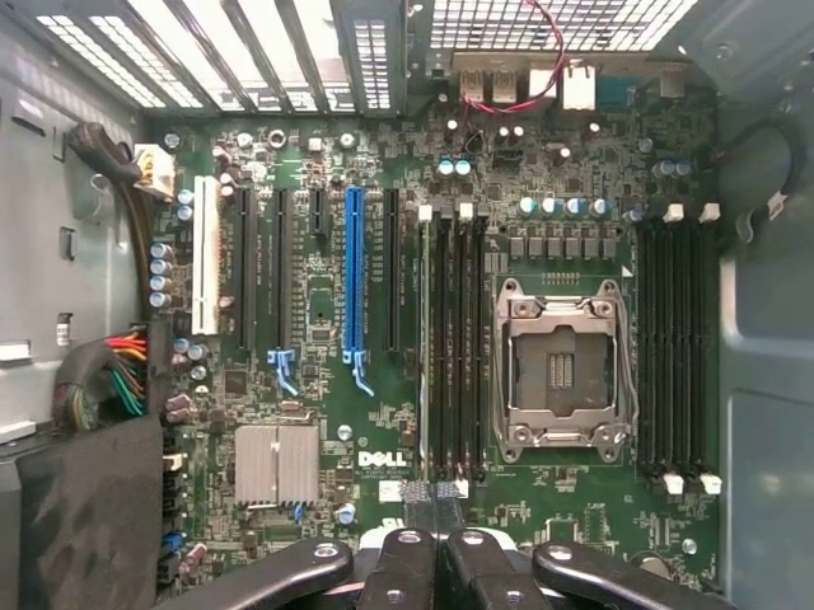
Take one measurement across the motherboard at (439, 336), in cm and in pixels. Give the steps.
True size ≈ 30.6 cm
Opposite edges: (176, 339), (715, 334)
Size in pixels = √((715 − 176)² + (339 − 334)²) = 539 px
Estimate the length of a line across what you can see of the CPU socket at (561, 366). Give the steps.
True size ≈ 8.4 cm
Opposite edges: (561, 296), (561, 446)
Size in pixels = 446 − 296 = 150 px
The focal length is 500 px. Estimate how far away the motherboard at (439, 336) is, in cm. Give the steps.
Distance = focal length × true size ÷ size in pixels = 500 × 30.6 ÷ 539 = 28.4 cm
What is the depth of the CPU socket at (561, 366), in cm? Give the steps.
Distance = focal length × true size ÷ size in pixels = 500 × 8.4 ÷ 150 = 28.0 cm
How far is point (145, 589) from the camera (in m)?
0.244
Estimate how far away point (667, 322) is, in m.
0.283
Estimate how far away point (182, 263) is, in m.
0.285
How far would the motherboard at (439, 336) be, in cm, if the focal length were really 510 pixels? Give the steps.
Distance = focal length × true size ÷ size in pixels = 510 × 30.6 ÷ 539 = 29.0 cm
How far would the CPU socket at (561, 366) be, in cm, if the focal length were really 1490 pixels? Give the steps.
Distance = focal length × true size ÷ size in pixels = 1490 × 8.4 ÷ 150 = 83.4 cm
